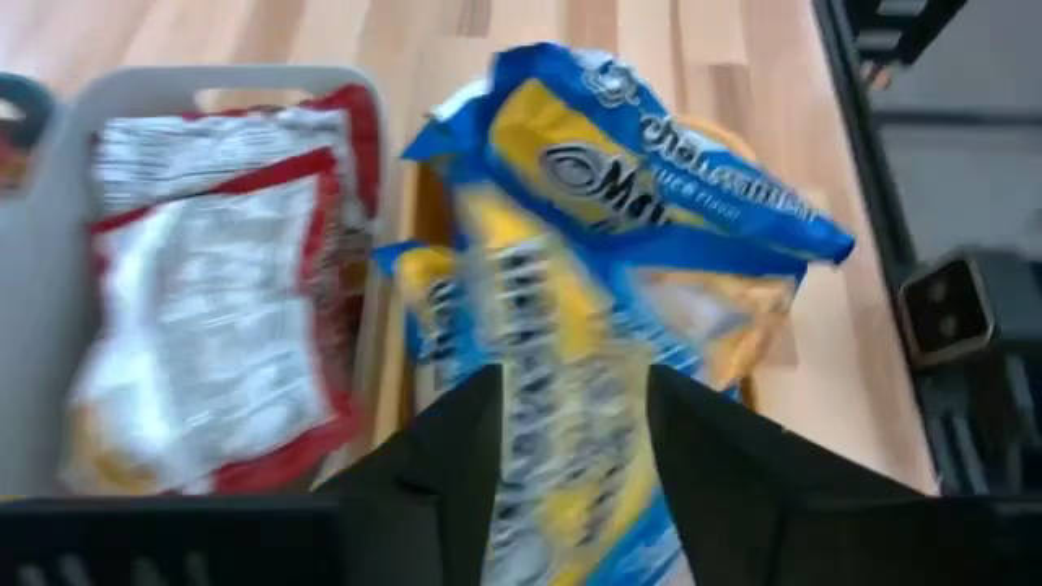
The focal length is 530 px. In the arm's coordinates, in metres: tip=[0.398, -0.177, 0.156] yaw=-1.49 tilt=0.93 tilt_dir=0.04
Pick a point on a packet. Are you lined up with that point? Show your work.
Packet: at (212, 412)
Going straight down, the gripper lands at: (565, 419)
Error right in the picture ≈ -0.118 m
Error up in the picture ≈ 0.025 m
Picture right, in the arm's axes = (cos(yaw), sin(yaw)) = (cos(-1.49), sin(-1.49)) = (0.081, -0.997)
Picture up, in the arm's axes = (-sin(yaw), cos(yaw)) = (0.997, 0.081)
Move = error right · picture right + error up · picture up = -0.118 · (0.081, -0.997) + 0.025 · (0.997, 0.081) = (0.015, 0.120) m
Goal = tip + move = (0.398, -0.177) + (0.015, 0.120) = (0.413, -0.057) m
Distance to move = √(0.015² + 0.120²) = 0.121 m
Lined up (within 0.02 m)? 0.121 ≥ 0.02, so no
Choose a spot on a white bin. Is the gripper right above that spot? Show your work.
White bin: at (49, 310)
Going straight down, the gripper lands at: (565, 419)
Error right in the picture ≈ -0.204 m
Error up in the picture ≈ 0.071 m
Picture right, in the arm's axes = (cos(yaw), sin(yaw)) = (cos(-1.49), sin(-1.49)) = (0.081, -0.997)
Picture up, in the arm's axes = (-sin(yaw), cos(yaw)) = (0.997, 0.081)
Move = error right · picture right + error up · picture up = -0.204 · (0.081, -0.997) + 0.071 · (0.997, 0.081) = (0.054, 0.209) m
Goal = tip + move = (0.398, -0.177) + (0.054, 0.209) = (0.452, 0.032) m
Distance to move = √(0.054² + 0.209²) = 0.216 m
Lined up (within 0.02 m)? 0.216 ≥ 0.02, so no
